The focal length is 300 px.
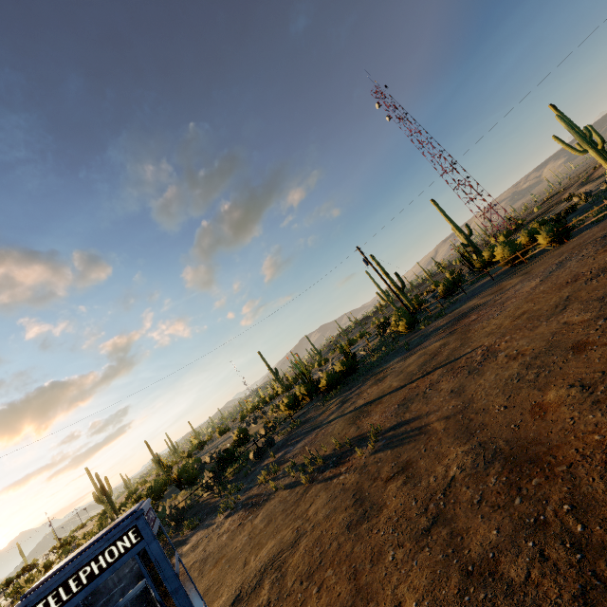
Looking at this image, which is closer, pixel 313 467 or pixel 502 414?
pixel 502 414

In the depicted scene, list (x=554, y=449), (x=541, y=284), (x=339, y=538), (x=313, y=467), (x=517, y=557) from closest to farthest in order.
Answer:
1. (x=517, y=557)
2. (x=554, y=449)
3. (x=339, y=538)
4. (x=313, y=467)
5. (x=541, y=284)

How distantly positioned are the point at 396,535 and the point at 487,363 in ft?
18.1

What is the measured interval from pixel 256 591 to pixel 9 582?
106277 mm

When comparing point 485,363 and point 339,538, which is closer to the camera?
point 339,538

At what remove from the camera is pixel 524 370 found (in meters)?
6.55

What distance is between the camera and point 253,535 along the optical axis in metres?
8.26

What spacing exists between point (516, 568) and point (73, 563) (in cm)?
417

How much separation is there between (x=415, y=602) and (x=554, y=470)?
2.32 meters

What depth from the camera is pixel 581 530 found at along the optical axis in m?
2.99

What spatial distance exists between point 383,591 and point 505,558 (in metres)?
1.62

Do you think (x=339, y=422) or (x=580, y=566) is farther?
(x=339, y=422)

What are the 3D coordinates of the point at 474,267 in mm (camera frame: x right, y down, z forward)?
(17565, -3649, 31141)

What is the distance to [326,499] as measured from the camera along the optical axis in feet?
24.0

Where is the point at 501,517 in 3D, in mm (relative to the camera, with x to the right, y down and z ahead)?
(2429, 2627, 3729)

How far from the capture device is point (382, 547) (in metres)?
4.57

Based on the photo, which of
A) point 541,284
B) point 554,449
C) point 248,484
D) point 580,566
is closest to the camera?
point 580,566

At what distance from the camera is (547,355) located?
652cm

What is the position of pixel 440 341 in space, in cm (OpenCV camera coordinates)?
(661, 185, 1465)

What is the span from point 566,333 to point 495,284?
15.1m

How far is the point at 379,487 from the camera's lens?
20.5ft

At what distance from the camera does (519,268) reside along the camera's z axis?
1986 centimetres

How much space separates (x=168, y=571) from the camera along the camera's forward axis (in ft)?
9.20
